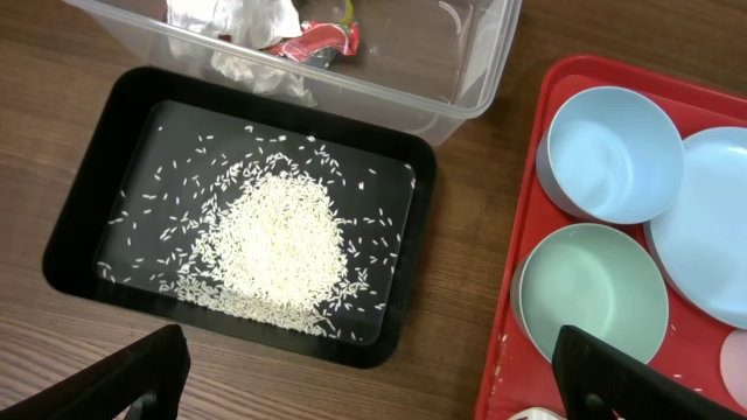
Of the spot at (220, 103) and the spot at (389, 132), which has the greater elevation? spot at (389, 132)
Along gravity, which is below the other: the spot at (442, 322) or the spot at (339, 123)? spot at (442, 322)
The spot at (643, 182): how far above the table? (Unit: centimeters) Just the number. 2.0
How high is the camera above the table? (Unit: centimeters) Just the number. 33.5
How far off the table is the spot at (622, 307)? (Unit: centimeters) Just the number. 1.6
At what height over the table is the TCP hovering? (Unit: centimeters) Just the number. 23.6
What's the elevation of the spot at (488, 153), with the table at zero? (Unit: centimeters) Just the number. 0.0
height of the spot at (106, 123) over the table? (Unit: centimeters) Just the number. 3.0
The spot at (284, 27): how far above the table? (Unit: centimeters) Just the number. 2.0
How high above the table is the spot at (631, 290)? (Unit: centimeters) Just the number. 2.6
